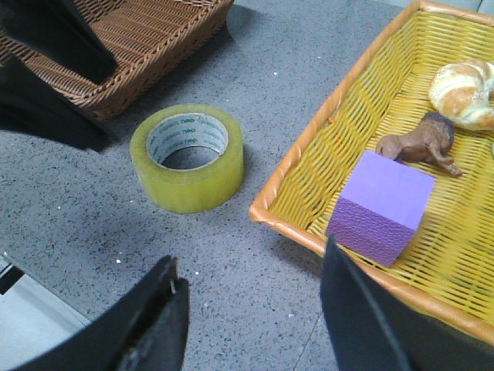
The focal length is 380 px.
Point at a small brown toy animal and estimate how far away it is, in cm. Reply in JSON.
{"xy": [428, 143], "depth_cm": 37.9}
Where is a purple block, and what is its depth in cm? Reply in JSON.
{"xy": [376, 218], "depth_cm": 28.9}
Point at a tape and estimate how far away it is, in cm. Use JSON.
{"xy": [196, 189], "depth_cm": 35.2}
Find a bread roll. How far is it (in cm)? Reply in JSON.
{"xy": [461, 85], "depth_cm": 40.6}
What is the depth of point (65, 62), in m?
0.267
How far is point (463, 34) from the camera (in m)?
0.465
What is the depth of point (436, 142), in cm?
38.1
